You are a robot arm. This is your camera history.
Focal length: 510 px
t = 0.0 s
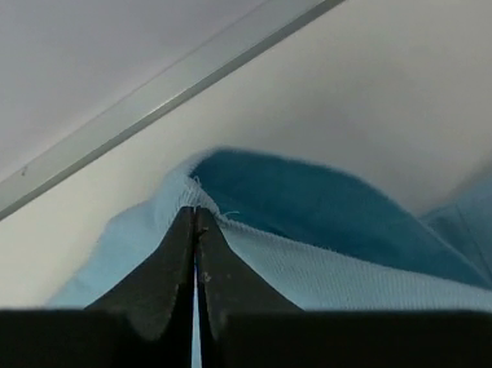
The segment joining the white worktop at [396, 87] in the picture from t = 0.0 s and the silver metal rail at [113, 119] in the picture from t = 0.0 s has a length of seven inches.
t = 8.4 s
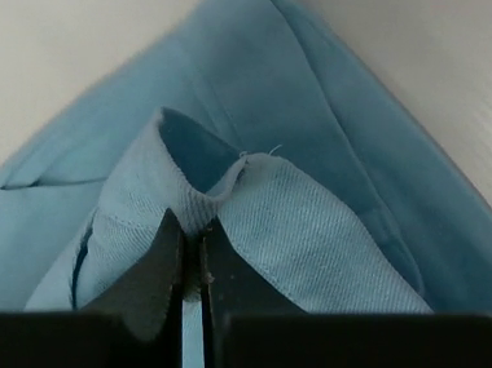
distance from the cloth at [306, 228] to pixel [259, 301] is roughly three inches
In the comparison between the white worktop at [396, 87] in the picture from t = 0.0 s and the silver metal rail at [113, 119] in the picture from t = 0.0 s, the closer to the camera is the white worktop.
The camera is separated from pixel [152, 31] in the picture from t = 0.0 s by twelve inches.
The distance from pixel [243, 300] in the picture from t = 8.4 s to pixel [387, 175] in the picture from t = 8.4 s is five inches.
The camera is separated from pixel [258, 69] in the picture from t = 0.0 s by twelve inches.
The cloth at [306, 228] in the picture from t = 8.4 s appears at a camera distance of seven inches.
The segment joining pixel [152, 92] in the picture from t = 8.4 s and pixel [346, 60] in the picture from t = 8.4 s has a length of three inches.
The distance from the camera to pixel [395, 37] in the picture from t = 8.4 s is seven inches.
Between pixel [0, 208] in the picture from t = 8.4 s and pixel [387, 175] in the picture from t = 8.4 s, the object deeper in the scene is pixel [0, 208] in the picture from t = 8.4 s.
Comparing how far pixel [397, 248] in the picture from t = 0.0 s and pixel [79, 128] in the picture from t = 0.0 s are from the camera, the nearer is pixel [397, 248] in the picture from t = 0.0 s.
